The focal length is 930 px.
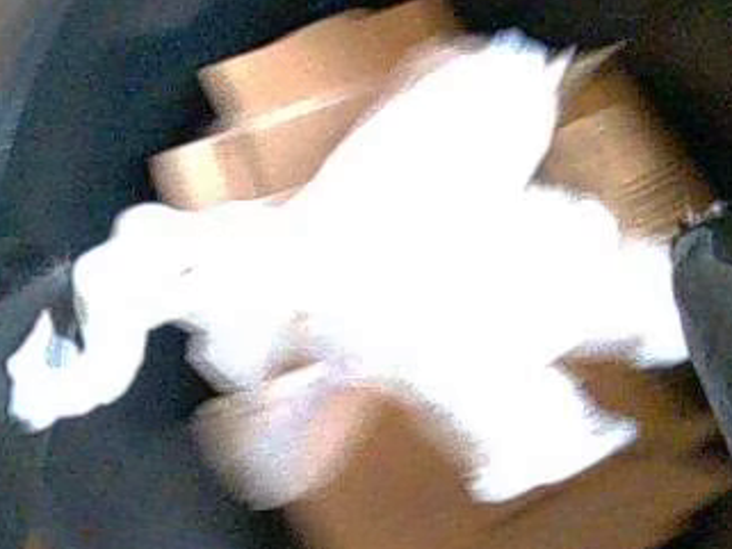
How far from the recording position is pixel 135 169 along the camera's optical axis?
1.178ft

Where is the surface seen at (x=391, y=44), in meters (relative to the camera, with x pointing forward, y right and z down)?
(0.366, 0.010, -0.092)

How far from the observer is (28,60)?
0.29 metres

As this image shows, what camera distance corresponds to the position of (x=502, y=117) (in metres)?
0.34

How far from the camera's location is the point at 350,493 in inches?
15.06

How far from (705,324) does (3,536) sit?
7.2cm

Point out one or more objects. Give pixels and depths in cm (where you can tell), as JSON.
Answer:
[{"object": "cardboard", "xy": [450, 525], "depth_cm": 36.9}, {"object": "crumpled white paper", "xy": [404, 263]}]

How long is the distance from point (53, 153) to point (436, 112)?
136 millimetres

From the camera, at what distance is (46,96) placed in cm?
30.3

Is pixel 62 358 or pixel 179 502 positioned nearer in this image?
pixel 62 358

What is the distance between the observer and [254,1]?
0.34m

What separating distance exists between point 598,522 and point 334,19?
22.2cm

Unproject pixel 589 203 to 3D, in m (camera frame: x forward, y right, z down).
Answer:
(0.374, 0.091, -0.029)

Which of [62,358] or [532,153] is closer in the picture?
[62,358]

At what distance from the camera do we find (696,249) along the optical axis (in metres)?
0.10

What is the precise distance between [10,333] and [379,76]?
0.29 metres

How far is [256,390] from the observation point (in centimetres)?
38.3

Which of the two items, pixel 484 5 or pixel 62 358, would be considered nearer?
pixel 62 358
